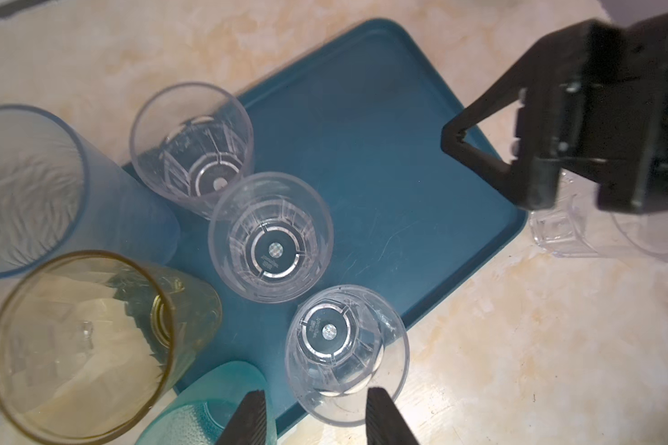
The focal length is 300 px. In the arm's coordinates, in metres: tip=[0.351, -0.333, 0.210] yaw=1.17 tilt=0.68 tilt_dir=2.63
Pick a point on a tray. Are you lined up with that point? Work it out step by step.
Tray: at (351, 114)
Spot straight below the gripper: (293, 341)
Error right in the picture ≈ 0.059 m
Error up in the picture ≈ 0.216 m
Picture right, in the arm's axes = (cos(yaw), sin(yaw)) = (cos(1.17), sin(1.17)) = (0.390, 0.921)
Picture up, in the arm's axes = (-sin(yaw), cos(yaw)) = (-0.921, 0.390)
Move = error right · picture right + error up · picture up = 0.059 · (0.390, 0.921) + 0.216 · (-0.921, 0.390) = (-0.176, 0.139) m
Goal = tip + move = (0.351, -0.333) + (-0.176, 0.139) = (0.175, -0.194) m
Distance to move = √((-0.176)² + 0.139²) = 0.224 m
Lined up (within 0.02 m)? 0.224 ≥ 0.02, so no
